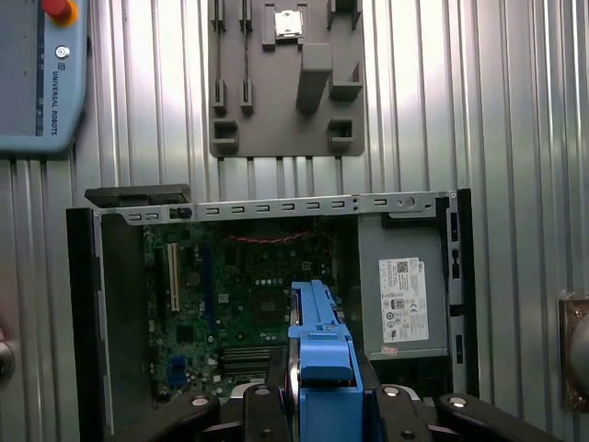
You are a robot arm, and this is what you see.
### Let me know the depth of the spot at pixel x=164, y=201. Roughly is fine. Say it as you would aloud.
Thirty-four centimetres

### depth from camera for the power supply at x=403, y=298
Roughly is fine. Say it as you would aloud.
Thirty-four centimetres

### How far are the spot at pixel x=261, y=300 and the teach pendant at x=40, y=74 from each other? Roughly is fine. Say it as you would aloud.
Forty centimetres

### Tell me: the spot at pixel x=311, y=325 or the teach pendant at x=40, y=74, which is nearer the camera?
The spot at pixel x=311, y=325

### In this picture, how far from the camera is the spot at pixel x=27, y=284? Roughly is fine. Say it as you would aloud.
Forty-nine centimetres

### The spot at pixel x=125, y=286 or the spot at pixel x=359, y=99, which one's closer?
The spot at pixel x=125, y=286

